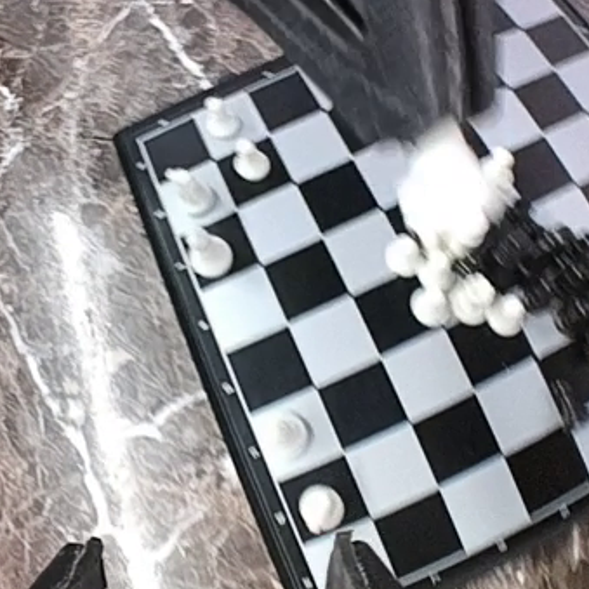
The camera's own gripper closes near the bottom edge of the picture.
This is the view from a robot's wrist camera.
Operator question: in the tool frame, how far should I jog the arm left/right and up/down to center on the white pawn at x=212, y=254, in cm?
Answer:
left 0.1 cm and down 2.8 cm
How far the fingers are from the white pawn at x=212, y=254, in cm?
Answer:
~19.8 cm
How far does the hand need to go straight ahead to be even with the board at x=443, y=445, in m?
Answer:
~0.118 m
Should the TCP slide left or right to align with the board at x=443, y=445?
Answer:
right
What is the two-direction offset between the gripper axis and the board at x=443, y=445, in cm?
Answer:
right 9.8 cm and down 8.3 cm
